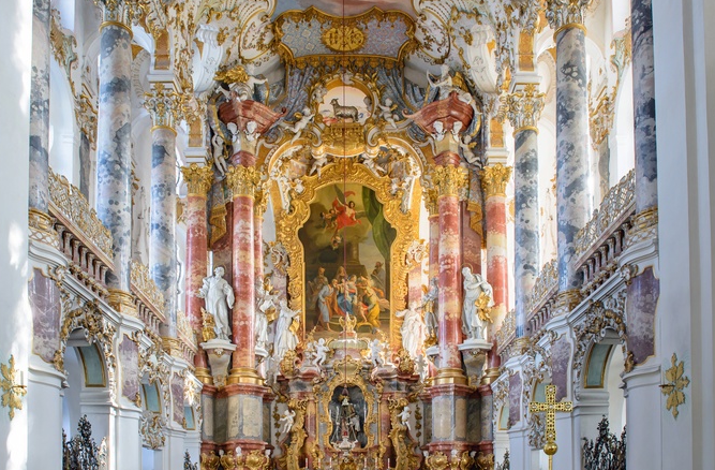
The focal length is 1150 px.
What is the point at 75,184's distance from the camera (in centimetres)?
2301

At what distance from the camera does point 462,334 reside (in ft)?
93.0

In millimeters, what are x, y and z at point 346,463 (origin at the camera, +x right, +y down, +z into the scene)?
(-274, 5820, 29375)

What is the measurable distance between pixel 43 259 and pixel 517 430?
11.7 metres

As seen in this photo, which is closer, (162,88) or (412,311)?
(162,88)

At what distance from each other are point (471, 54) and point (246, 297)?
319 inches

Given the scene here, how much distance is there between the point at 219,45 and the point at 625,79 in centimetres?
1046

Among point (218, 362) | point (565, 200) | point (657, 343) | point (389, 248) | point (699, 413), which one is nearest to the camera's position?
point (699, 413)

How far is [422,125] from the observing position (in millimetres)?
30294

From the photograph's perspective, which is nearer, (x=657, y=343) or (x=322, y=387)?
(x=657, y=343)

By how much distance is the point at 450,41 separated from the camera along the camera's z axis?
2882cm

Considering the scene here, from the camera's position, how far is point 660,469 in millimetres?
12308

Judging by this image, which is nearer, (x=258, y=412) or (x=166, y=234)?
(x=166, y=234)

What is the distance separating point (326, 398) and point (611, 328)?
15.5 m

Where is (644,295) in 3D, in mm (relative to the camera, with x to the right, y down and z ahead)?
(3276, 691, 13105)

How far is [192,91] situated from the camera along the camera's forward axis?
25.8m

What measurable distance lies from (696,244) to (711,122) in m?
1.15

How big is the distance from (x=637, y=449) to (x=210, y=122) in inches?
719

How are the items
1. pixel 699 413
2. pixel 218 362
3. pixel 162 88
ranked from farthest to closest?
pixel 218 362, pixel 162 88, pixel 699 413

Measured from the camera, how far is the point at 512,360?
75.5 feet

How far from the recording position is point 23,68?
12.0 meters

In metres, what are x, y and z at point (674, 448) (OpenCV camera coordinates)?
(3.03, 2.03, 10.99)

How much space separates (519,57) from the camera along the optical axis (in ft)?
76.1
